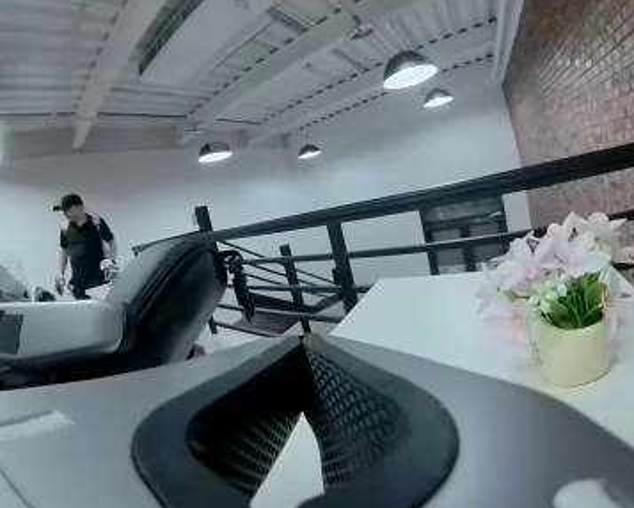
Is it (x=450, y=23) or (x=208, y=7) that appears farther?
(x=450, y=23)

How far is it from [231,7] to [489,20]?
3.704 m

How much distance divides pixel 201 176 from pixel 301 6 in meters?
3.211

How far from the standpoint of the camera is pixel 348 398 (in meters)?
0.082

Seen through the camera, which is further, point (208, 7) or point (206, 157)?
point (206, 157)

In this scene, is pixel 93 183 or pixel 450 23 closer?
pixel 450 23

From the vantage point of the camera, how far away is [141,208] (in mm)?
3622

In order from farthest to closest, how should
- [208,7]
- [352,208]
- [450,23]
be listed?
[450,23] → [208,7] → [352,208]

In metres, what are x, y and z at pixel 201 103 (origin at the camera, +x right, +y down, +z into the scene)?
(-1.814, -2.308, 3.539)

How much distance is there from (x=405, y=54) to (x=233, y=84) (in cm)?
245.8

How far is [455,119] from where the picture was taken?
429.5 centimetres

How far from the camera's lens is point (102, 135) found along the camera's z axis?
10.246 feet

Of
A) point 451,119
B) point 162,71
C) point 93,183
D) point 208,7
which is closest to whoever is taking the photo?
point 208,7

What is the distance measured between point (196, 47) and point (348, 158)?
3730mm

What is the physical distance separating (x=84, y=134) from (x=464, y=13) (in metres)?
5.436

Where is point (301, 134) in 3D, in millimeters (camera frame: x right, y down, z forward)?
(-310, -2407, 5025)

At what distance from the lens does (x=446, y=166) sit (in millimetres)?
4580

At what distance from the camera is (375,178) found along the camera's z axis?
5.054m

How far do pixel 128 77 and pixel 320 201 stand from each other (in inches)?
153.64

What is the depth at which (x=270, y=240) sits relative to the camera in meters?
4.894

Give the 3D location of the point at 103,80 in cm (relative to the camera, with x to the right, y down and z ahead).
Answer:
(-214.1, -165.0, 185.2)

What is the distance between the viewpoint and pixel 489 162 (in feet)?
14.024

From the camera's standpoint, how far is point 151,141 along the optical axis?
3684 mm
